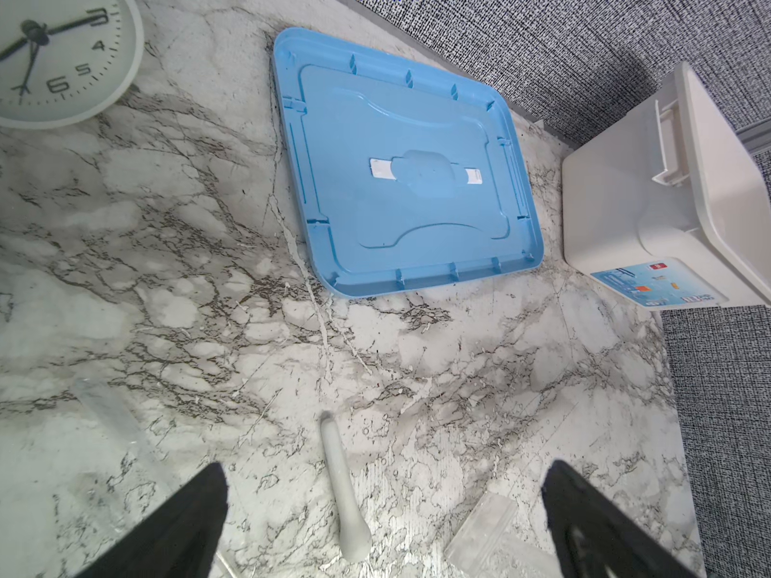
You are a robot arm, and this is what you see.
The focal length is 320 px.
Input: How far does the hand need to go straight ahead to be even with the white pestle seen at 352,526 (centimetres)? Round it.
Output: 8
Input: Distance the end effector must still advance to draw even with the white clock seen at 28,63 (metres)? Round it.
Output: 0.15
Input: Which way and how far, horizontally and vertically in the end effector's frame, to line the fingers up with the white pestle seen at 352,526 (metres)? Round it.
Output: 0.02 left; 0.17 down
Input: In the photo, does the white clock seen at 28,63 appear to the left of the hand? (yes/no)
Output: Yes
